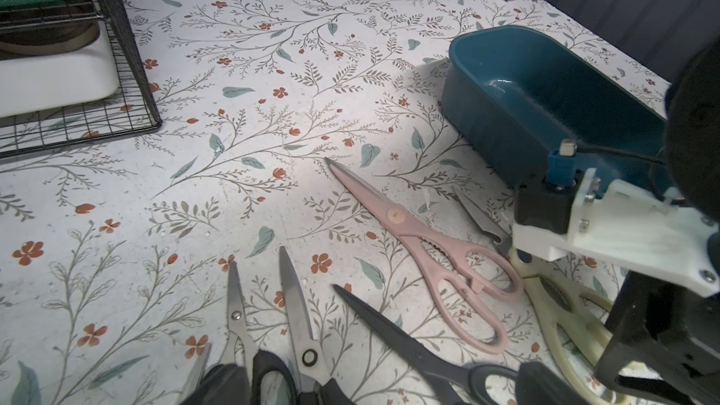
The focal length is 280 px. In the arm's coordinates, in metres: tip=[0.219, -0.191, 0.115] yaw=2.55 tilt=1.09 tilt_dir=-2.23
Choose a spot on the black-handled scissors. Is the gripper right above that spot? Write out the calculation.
Black-handled scissors: at (443, 375)
Where the gripper would land: (358, 400)
Error right in the picture ≈ 0.057 m
Error up in the picture ≈ 0.014 m
Picture right, in the arm's axes = (cos(yaw), sin(yaw)) = (cos(2.55), sin(2.55)) = (-0.830, 0.558)
Picture up, in the arm's axes = (-sin(yaw), cos(yaw)) = (-0.558, -0.830)
Move = error right × picture right + error up × picture up = 0.057 × (-0.830, 0.558) + 0.014 × (-0.558, -0.830) = (-0.055, 0.020) m
Goal = tip + move = (0.219, -0.191) + (-0.055, 0.020) = (0.164, -0.171) m
Length of the move = √((-0.055)² + 0.020²) = 0.059 m
Lined up (within 0.02 m)? 0.059 ≥ 0.02, so no
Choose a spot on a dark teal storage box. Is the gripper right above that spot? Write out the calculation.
Dark teal storage box: at (524, 97)
Where the gripper would land: (358, 400)
Error right in the picture ≈ 0.208 m
Error up in the picture ≈ 0.327 m
Picture right, in the arm's axes = (cos(yaw), sin(yaw)) = (cos(2.55), sin(2.55)) = (-0.830, 0.558)
Picture up, in the arm's axes = (-sin(yaw), cos(yaw)) = (-0.558, -0.830)
Move = error right × picture right + error up × picture up = 0.208 × (-0.830, 0.558) + 0.327 × (-0.558, -0.830) = (-0.355, -0.155) m
Goal = tip + move = (0.219, -0.191) + (-0.355, -0.155) = (-0.136, -0.346) m
Length of the move = √((-0.355)² + (-0.155)²) = 0.387 m
Lined up (within 0.02 m)? 0.387 ≥ 0.02, so no
